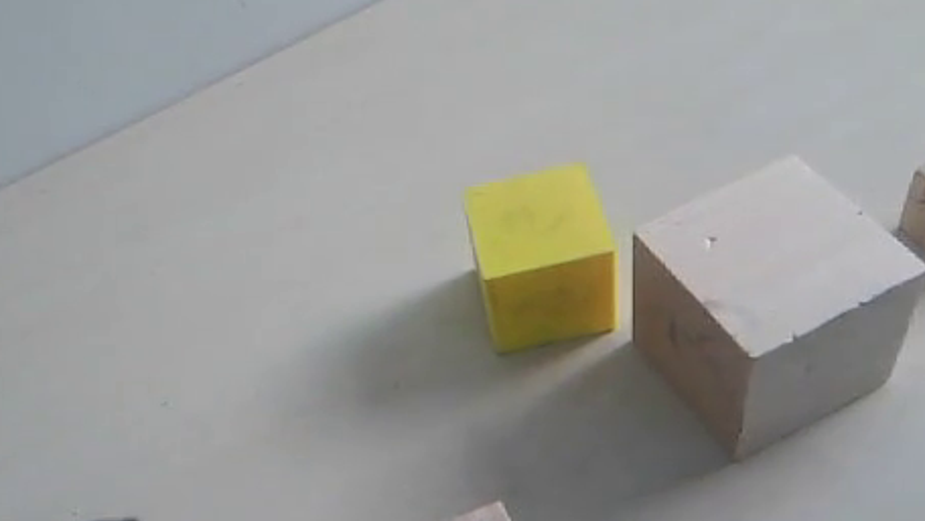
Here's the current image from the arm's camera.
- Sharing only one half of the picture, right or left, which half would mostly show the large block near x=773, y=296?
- right
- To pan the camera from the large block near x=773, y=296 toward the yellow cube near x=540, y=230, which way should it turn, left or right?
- left
